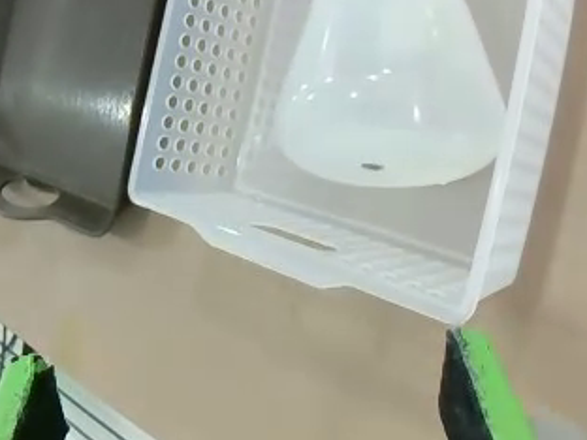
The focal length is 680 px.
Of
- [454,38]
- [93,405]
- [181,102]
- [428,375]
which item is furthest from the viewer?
[93,405]

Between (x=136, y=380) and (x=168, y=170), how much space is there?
188 mm

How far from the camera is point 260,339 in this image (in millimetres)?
425

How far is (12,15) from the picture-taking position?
61.8 centimetres

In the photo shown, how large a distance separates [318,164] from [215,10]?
13.2cm

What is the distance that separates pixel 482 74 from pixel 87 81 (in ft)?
1.169

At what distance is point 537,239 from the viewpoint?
31.8 centimetres

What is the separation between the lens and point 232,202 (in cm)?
41.0

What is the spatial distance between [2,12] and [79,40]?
5.69 inches

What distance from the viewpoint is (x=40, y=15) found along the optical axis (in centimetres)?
58.4

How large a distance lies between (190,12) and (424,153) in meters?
0.165

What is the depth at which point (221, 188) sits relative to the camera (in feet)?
1.400

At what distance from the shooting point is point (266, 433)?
1.383ft

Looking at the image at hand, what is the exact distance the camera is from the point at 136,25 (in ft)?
1.631

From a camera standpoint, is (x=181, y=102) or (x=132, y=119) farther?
(x=132, y=119)

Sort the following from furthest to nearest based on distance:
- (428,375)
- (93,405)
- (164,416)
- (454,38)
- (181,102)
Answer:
1. (93,405)
2. (164,416)
3. (181,102)
4. (428,375)
5. (454,38)

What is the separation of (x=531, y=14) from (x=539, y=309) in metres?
0.143

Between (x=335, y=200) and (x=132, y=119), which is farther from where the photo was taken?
(x=132, y=119)

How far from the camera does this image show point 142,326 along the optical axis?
49.4cm

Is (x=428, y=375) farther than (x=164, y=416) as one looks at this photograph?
No

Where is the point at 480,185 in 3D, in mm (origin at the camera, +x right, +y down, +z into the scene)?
(95, -17, 339)

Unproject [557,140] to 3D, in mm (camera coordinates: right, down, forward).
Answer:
(128, -38, 313)

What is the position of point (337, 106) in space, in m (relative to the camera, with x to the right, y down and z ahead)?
(0.020, -0.049, 0.294)
